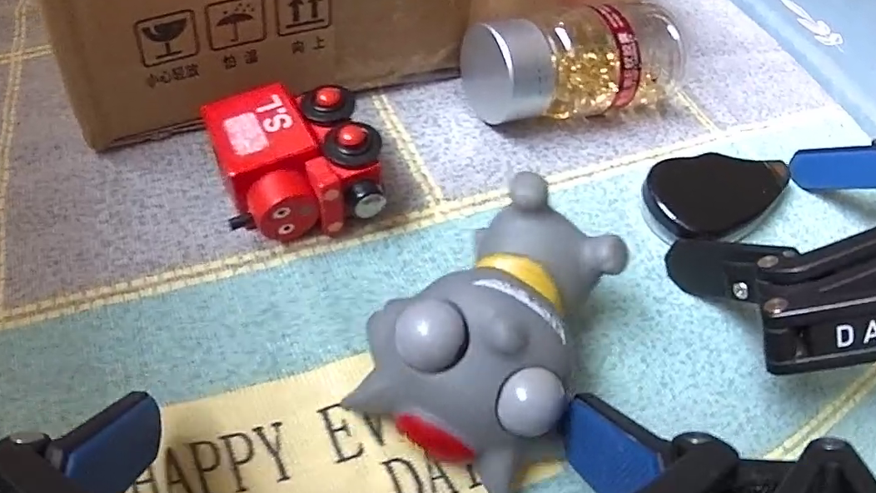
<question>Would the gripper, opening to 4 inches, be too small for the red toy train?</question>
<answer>No.</answer>
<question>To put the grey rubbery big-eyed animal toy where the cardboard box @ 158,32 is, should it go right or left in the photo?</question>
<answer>Left.</answer>
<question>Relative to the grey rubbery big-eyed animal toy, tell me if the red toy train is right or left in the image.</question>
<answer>Left.</answer>
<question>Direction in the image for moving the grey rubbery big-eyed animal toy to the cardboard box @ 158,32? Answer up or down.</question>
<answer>Up.</answer>
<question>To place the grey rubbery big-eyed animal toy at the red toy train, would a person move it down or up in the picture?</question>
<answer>Up.</answer>
